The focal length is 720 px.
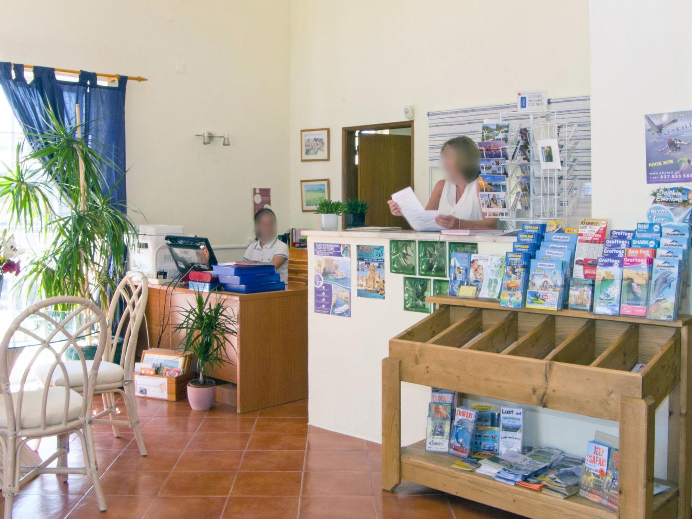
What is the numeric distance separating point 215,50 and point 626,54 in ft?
14.1

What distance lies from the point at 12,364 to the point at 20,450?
0.73 m

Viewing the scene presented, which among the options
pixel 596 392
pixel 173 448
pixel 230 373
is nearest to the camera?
pixel 596 392

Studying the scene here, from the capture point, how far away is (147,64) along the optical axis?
612cm

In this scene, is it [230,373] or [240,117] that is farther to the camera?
[240,117]

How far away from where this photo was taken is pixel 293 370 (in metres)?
5.27

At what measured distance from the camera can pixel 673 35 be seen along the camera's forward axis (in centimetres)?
314

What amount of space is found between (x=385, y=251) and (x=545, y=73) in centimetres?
220

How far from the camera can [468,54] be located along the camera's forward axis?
578 cm

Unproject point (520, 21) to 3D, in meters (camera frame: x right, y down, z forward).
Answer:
(1.34, -1.82, 5.46)

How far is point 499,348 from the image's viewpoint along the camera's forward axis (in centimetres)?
342

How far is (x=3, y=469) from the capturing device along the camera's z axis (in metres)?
3.25

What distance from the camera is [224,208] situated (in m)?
6.79

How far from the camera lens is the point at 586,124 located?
5088 mm

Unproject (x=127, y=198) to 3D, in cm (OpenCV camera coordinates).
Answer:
(-182, -51, 600)

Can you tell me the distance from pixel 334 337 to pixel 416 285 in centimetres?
71

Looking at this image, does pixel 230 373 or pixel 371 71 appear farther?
pixel 371 71

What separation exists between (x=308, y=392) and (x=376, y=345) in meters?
0.77

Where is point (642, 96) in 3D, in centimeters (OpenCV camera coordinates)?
(134, -74, 324)

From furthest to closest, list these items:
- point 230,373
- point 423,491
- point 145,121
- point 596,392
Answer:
point 145,121, point 230,373, point 423,491, point 596,392

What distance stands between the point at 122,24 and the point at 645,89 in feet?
14.3

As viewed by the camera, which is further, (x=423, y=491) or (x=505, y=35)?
(x=505, y=35)

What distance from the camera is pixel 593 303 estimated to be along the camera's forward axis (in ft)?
10.3
